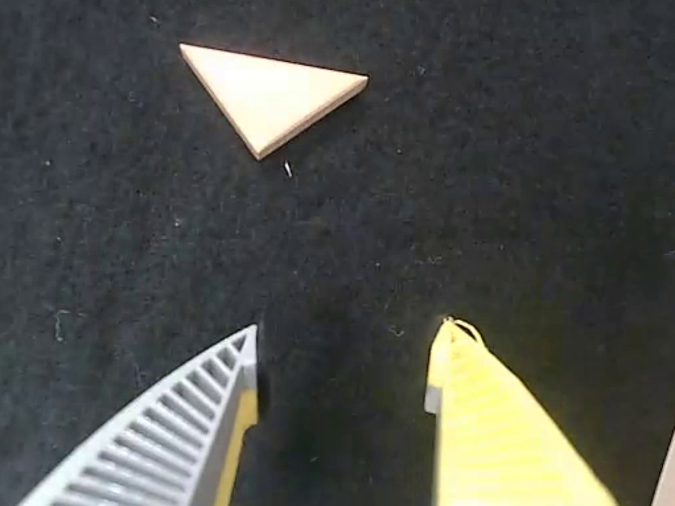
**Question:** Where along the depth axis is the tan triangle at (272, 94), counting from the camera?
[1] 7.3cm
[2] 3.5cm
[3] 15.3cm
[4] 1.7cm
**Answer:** [3]

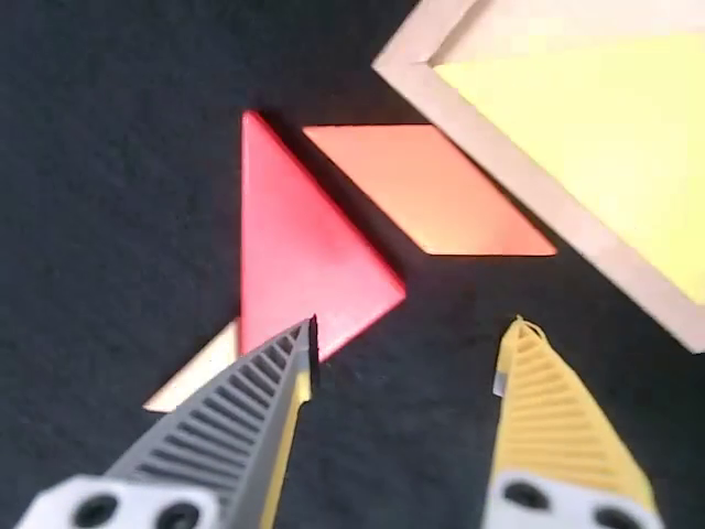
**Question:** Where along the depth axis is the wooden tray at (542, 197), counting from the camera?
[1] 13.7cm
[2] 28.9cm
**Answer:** [1]

